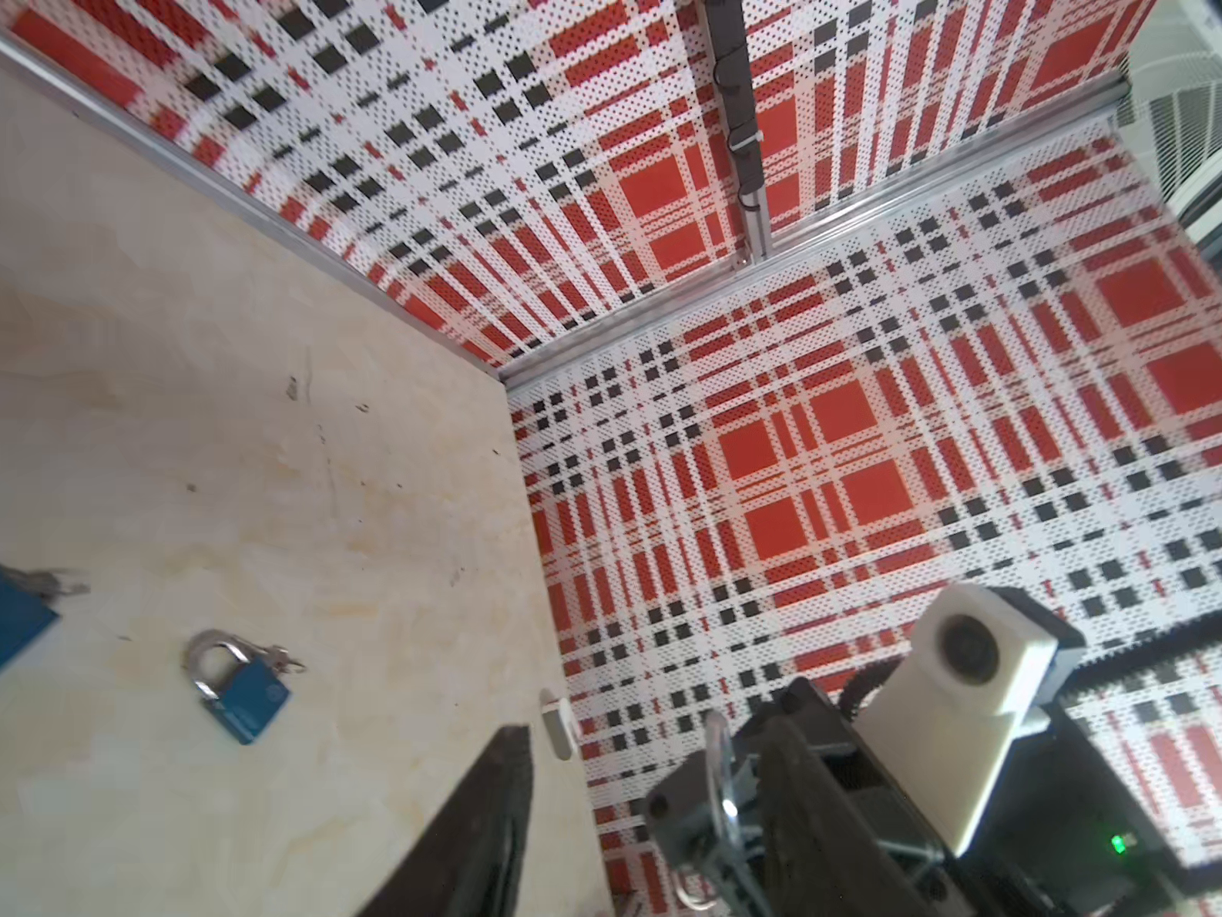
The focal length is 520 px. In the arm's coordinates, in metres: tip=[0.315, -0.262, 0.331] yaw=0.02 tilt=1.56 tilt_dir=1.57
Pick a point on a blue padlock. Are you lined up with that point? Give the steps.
Blue padlock: pixel (245, 701)
Spot straight below the gripper: left of the picture
Gap right in the picture: about 0.060 m
Gap up in the picture: about 0.161 m
Picture right, in the arm's axes = (cos(yaw), sin(yaw)) = (cos(0.02), sin(0.02)) = (1.000, 0.020)
Picture up, in the arm's axes = (-sin(yaw), cos(yaw)) = (-0.020, 1.000)
Move = gap right * picture right + gap up * picture up = 0.060 * (1.000, 0.020) + 0.161 * (-0.020, 1.000) = (0.057, 0.162) m
Goal = tip + move = (0.315, -0.262) + (0.057, 0.162) = (0.372, -0.100) m
Length of the move = sqrt(0.057^2 + 0.162^2) = 0.172 m
Lined up (within 0.02 m)? 0.172 >= 0.02, so no
